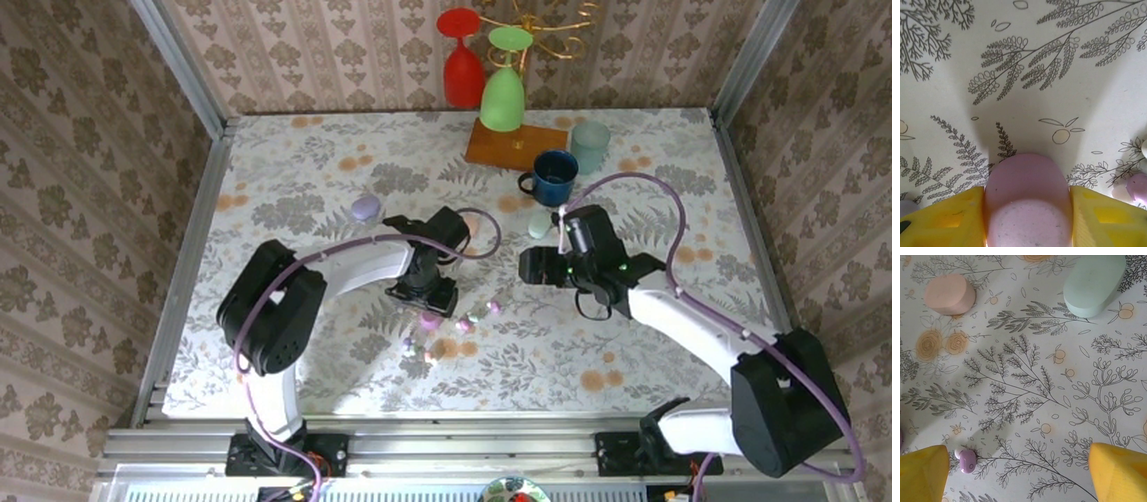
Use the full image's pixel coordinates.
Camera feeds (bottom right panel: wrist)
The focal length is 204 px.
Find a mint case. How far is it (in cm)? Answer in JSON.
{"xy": [1094, 282], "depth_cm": 16.5}
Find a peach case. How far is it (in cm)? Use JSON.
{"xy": [949, 294], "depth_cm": 21.7}
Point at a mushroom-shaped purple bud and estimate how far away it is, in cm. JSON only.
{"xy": [966, 459], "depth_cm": 19.2}
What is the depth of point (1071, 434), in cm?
17.6
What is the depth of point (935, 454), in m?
0.081
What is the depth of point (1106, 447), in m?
0.084
